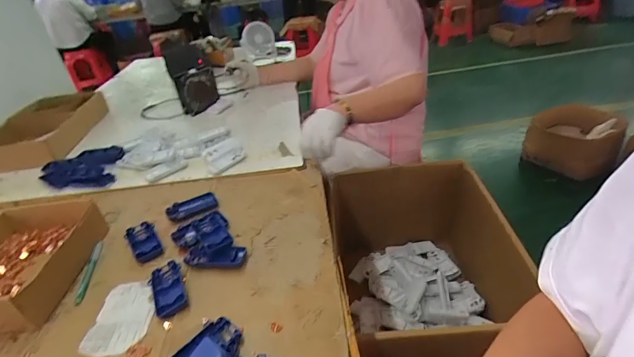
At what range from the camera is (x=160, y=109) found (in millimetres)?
1080

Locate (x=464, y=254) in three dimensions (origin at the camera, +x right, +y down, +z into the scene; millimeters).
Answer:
(369, 191, 886)

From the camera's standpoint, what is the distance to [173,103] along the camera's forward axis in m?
1.08

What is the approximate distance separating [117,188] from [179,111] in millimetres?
406

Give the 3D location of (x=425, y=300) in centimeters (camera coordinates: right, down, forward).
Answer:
(26.3, 29.6, 85.6)

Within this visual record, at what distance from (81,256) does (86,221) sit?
64 mm

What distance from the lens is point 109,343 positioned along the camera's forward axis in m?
0.46

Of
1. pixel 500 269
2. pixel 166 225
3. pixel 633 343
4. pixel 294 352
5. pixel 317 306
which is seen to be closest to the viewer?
pixel 633 343

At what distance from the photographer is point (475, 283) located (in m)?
0.88

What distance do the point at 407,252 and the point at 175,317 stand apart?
70.1cm

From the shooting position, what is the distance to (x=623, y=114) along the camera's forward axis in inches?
84.83

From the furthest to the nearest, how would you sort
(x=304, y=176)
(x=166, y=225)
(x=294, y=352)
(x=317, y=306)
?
1. (x=304, y=176)
2. (x=166, y=225)
3. (x=317, y=306)
4. (x=294, y=352)

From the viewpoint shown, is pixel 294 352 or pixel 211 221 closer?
pixel 294 352

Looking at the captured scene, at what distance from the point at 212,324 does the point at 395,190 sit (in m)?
0.59

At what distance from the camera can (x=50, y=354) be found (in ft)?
1.49

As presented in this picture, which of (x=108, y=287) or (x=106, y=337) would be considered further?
(x=108, y=287)

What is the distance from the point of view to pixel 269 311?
0.48m

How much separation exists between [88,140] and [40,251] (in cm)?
57.3

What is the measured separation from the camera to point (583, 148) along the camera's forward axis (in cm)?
136.6

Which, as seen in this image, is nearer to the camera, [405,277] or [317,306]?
[317,306]

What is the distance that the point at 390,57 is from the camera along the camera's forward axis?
937 mm

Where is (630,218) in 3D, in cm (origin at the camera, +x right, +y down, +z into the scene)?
(22.9, 2.9, 25.8)

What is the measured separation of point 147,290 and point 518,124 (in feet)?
6.29
